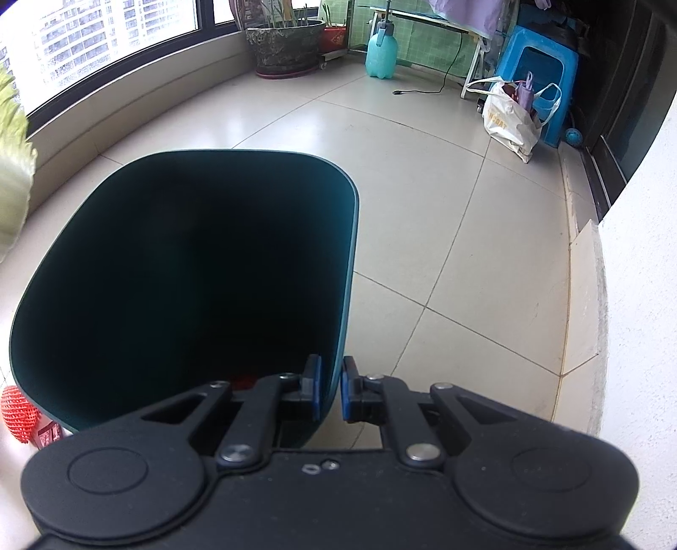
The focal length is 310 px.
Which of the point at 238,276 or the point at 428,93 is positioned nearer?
the point at 238,276

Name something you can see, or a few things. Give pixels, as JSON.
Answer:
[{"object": "red mesh ball", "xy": [19, 415]}]

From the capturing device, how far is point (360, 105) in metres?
0.929

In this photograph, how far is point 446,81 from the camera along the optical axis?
1.185 meters

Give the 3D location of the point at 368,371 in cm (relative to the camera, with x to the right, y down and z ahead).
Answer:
(4.2, 12.2, 44.0)

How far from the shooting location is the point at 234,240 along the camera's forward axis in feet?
0.947

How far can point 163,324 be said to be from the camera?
319 mm

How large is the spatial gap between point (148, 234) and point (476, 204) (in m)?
0.666

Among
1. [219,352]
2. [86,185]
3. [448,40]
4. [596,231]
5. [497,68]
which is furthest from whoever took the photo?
[448,40]

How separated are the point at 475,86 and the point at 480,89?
0.023 meters

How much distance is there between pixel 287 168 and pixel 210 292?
20.6 centimetres

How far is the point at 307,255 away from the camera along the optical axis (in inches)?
10.84

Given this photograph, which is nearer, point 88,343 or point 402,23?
point 88,343

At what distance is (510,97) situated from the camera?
73.0 centimetres

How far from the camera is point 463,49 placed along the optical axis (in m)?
1.060

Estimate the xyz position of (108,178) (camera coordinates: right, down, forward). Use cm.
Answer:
(-18.7, -8.8, 19.4)

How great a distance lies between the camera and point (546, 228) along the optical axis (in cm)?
65.0

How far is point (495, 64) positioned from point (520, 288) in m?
1.021
